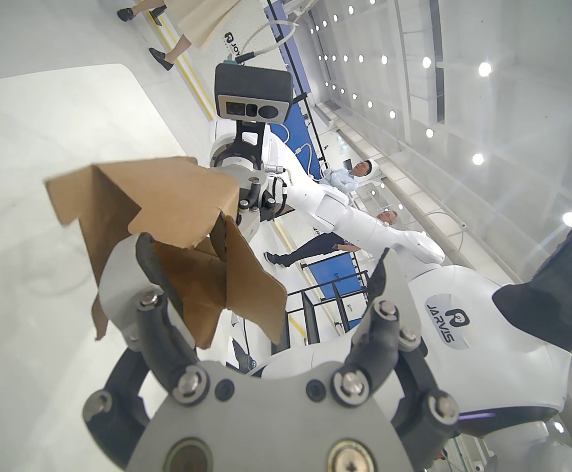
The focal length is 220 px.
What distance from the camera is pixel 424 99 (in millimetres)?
3737

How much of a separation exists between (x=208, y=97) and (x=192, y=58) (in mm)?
405

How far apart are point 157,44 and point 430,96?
4251 millimetres

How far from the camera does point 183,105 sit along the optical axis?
6.805 ft

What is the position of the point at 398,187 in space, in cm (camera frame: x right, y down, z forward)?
(296.7, -124.6, 498.9)

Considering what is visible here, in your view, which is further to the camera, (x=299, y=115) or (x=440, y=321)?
(x=299, y=115)

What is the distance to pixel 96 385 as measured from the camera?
236mm

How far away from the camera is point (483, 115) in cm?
282.5

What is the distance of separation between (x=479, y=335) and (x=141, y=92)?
84.9 cm

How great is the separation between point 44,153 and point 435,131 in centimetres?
524.7

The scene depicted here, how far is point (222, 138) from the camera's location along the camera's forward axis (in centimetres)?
28.7

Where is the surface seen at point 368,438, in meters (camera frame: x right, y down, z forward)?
(0.022, 0.046, 0.046)

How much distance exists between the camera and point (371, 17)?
3.847m

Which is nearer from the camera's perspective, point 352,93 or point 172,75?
point 172,75

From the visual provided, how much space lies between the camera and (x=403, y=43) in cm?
355.4

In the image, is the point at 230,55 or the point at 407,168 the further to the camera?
the point at 407,168

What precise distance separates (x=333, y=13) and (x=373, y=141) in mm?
3187

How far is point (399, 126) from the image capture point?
4.725m

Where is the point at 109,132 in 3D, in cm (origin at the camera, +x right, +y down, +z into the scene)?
(-30.1, -19.6, 37.7)

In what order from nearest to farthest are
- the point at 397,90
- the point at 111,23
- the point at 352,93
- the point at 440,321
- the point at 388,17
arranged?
the point at 440,321 < the point at 111,23 < the point at 388,17 < the point at 397,90 < the point at 352,93

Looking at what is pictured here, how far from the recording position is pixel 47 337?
20.9 centimetres

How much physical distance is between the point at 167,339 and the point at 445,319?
1.464ft

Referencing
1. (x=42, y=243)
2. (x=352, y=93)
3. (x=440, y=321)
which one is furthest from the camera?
(x=352, y=93)
